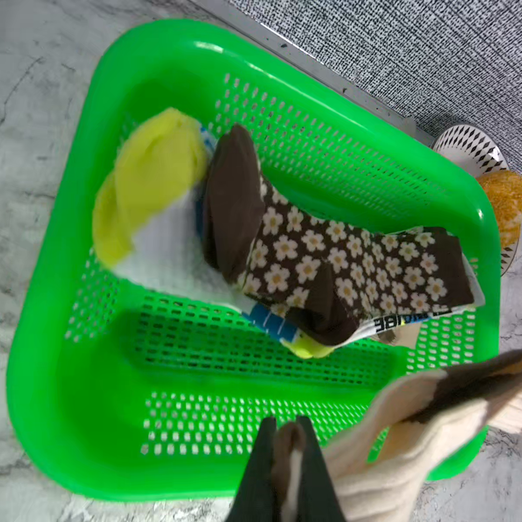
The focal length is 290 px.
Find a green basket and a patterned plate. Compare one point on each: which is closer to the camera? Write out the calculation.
Green basket: pixel (146, 381), depth ~ 23.1 cm
Patterned plate: pixel (466, 145), depth ~ 41.8 cm
Depths: 23.1 < 41.8
Closer: green basket
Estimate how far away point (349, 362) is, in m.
0.32
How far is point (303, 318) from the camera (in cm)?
22.0
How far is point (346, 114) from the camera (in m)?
0.23
